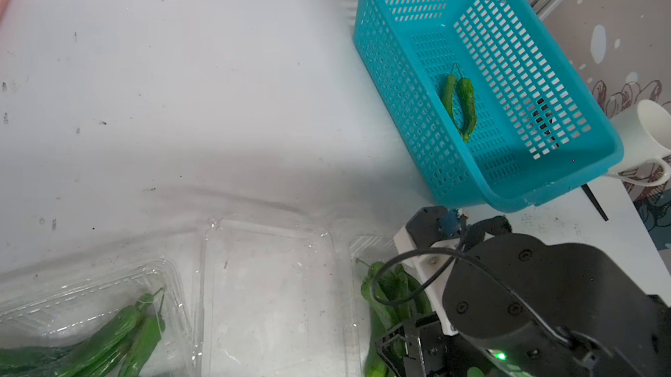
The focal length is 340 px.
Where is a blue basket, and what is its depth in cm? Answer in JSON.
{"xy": [446, 11], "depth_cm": 55.6}
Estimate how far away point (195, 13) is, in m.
0.443
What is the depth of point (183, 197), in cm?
35.1
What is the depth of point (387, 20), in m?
0.384
